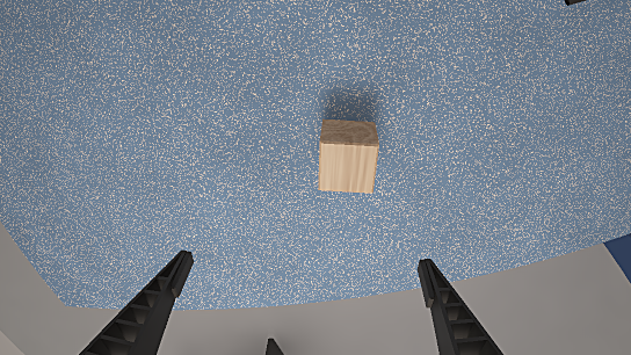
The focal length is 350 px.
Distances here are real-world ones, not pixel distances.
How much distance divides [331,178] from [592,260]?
1966mm

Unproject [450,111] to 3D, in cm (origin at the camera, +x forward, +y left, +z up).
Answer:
(26.0, -10.6, 5.1)

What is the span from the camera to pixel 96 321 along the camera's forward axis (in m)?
2.089

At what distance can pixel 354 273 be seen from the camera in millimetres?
361

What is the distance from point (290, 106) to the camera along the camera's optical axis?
0.268 m

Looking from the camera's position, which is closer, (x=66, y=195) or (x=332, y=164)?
(x=332, y=164)

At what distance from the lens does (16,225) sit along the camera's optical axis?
1.252 feet

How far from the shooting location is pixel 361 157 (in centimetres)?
24.2

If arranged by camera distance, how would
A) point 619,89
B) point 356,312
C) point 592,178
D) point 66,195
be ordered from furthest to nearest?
point 356,312
point 66,195
point 592,178
point 619,89

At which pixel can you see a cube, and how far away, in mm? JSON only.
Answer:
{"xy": [348, 156], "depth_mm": 242}

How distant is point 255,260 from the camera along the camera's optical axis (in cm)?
36.1

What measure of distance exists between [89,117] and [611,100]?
484 mm

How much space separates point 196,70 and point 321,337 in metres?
1.886

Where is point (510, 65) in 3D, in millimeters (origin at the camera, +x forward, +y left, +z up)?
(235, -151, 86)

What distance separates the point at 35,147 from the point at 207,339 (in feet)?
6.606

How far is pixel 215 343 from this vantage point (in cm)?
201.1

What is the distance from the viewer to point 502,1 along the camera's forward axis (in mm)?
210
